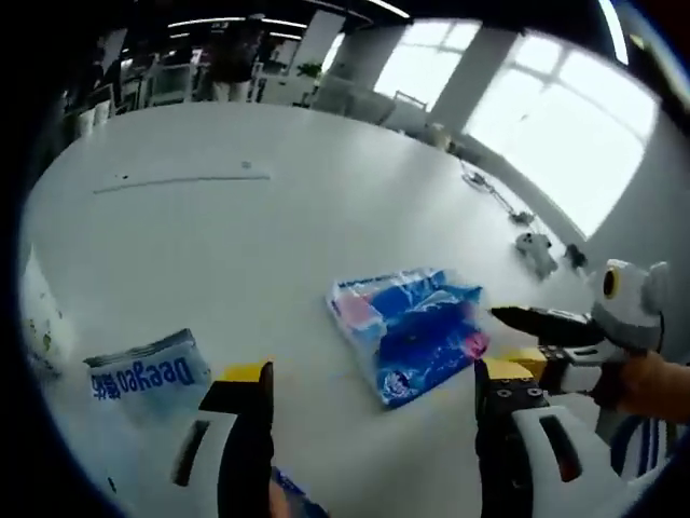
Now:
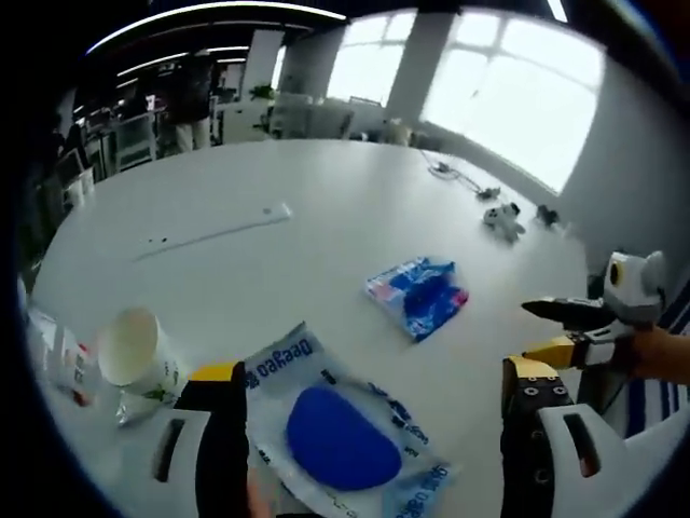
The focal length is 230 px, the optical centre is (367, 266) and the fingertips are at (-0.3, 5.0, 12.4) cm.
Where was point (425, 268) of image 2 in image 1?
[436, 287]
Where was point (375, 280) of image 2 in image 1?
[351, 287]
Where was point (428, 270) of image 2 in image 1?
[441, 291]
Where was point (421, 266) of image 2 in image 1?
[430, 281]
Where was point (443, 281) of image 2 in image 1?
[458, 313]
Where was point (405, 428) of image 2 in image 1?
out of view
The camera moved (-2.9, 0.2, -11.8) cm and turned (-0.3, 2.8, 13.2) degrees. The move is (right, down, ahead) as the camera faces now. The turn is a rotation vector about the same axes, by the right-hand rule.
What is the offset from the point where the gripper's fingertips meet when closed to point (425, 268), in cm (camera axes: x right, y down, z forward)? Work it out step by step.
Same point in image 1: (436, 287)
Lens distortion: small
Corrected for the turn = (436, 287) rotated by (0.3, -2.8, -13.2) degrees = (427, 271)
Disparity in y = 271 - 268 = 3 px, too small to triangulate
Estimated depth ≈ 34.0 cm
Right of the camera ≈ 8.8 cm
Down from the camera ≈ 0.2 cm
Offset = (right, down, depth) - fingertips = (8.8, 0.2, 34.0) - (-0.3, 5.0, 12.4) = (9.1, -4.8, 21.6) cm
If I closed now, would that point be between the fingertips? no
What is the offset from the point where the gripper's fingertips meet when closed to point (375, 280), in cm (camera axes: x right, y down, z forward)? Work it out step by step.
Same point in image 1: (351, 287)
Lens distortion: small
Corrected for the turn = (351, 287) rotated by (0.3, -2.8, -13.2) degrees = (345, 290)
Disparity in x = 345 - 375 = -30 px
Pixels from centre = 345 - 367 = -22 px
Depth = (focal length × move right - pixels from centre × move ahead) / disparity = (230 × (-2.9) - (-22) × (-11.8)) / (-30) = (-667 - 259.6) / (-30) = -926.6 / (-30) = 30.9 cm
Right of the camera = (x - centre x) × depth / focal length = (375 - 367) × 30.9 / 230 = 1.1 cm
Down from the camera = (y - centre y) × depth / focal length = (280 - 266) × 30.9 / 230 = 1.9 cm
Offset = (right, down, depth) - fingertips = (1.1, 1.9, 30.9) - (-0.3, 5.0, 12.4) = (1.4, -3.1, 18.5) cm
If I closed now, would that point be between the fingertips? no
